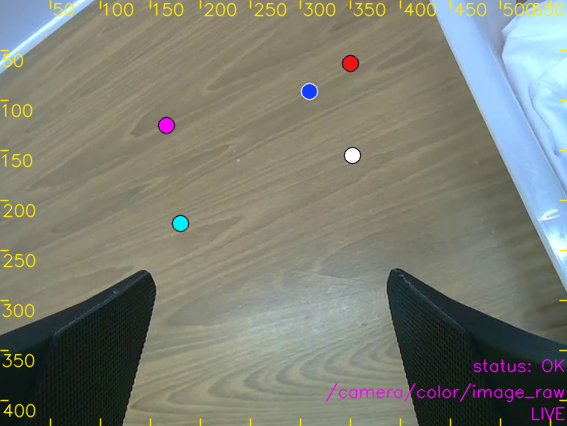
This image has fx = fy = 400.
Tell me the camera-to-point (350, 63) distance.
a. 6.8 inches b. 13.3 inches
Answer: b
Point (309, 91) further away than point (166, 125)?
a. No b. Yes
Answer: a
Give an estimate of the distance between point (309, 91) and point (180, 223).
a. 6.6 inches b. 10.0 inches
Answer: a
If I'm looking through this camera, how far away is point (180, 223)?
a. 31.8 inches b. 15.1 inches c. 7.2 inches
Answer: b
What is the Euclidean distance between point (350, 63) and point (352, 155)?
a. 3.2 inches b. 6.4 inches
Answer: a
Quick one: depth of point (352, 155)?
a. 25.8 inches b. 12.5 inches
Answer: b
